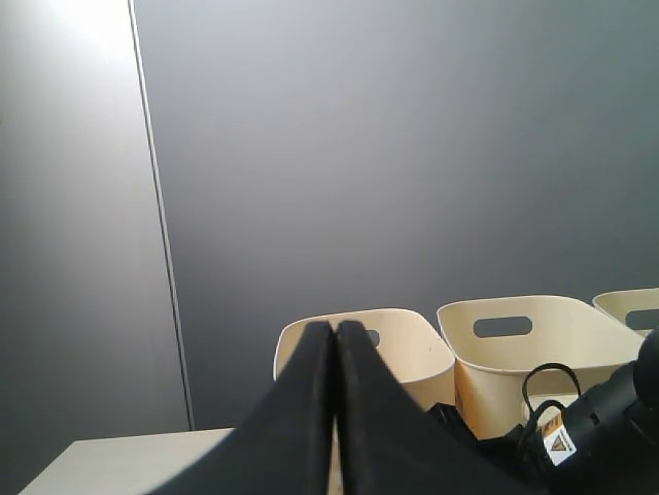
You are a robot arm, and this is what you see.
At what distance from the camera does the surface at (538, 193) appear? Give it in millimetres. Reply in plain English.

Relative to the camera, the surface at (538, 193) sits at a depth of 891 mm.

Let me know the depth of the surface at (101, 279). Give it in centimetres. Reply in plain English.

From the lens, the surface at (101, 279) is about 89.0 cm away.

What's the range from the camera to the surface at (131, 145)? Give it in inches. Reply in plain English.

The surface at (131, 145) sits 36.5 in from the camera.

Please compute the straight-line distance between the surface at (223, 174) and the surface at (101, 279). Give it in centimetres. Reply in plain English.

In the real scene, the surface at (223, 174) and the surface at (101, 279) are separated by 28.1 cm, point to point.

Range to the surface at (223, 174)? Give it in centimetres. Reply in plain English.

From where the picture was taken, the surface at (223, 174) is about 93.8 cm away.

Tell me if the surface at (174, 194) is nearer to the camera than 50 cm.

nope

